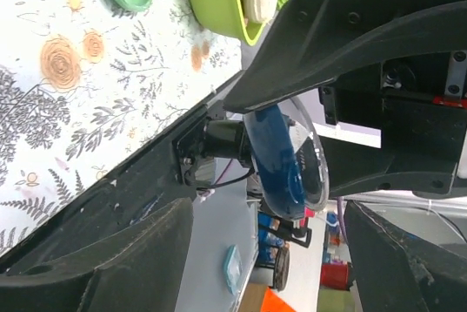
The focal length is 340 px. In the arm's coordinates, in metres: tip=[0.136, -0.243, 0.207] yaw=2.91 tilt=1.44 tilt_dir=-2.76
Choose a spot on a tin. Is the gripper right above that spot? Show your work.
Tin: at (280, 160)
Spot straight below the gripper: left of the picture
Gap right in the picture ≈ 0.012 m
Gap up in the picture ≈ 0.017 m
Picture right, in the arm's axes = (cos(yaw), sin(yaw)) = (cos(2.91), sin(2.91)) = (-0.973, 0.230)
Picture up, in the arm's axes = (-sin(yaw), cos(yaw)) = (-0.230, -0.973)
Move = gap right × picture right + gap up × picture up = 0.012 × (-0.973, 0.230) + 0.017 × (-0.230, -0.973) = (-0.016, -0.014) m
Target = tip + move = (0.136, -0.243) + (-0.016, -0.014) = (0.120, -0.257) m
Length of the move = √((-0.016)² + (-0.014)²) = 0.021 m
Lined up (within 0.02 m)? 0.021 ≥ 0.02, so no
